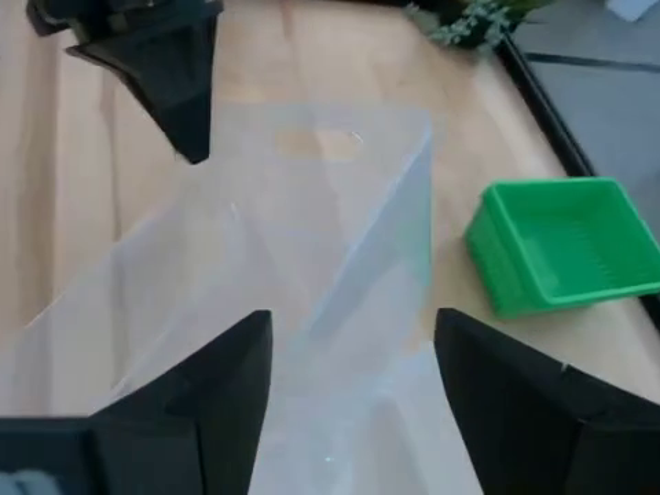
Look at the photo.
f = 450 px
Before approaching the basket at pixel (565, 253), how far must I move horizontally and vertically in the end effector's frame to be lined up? 23.7 cm right, then 10.0 cm down
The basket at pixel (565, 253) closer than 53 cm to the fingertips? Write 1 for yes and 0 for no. 1
